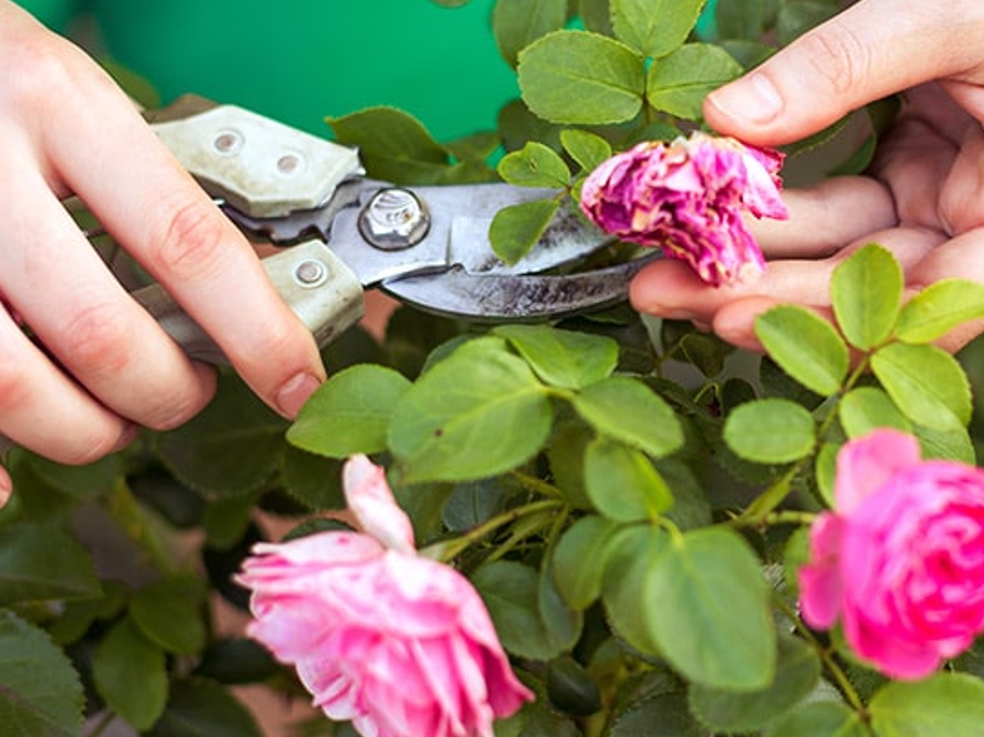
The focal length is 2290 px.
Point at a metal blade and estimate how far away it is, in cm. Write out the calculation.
Pixel: (515, 292)
Edge pixels: (389, 292), (628, 287)
Size in the image = √((628 - 389)² + (292 - 287)²) = 239 px
Actual size ≈ 5.5 cm
Depth = focal length × actual size / size in the image = 2290 × 5.5 / 239 = 52.7 cm
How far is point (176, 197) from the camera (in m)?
0.478
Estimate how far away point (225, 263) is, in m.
0.479
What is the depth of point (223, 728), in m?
0.577
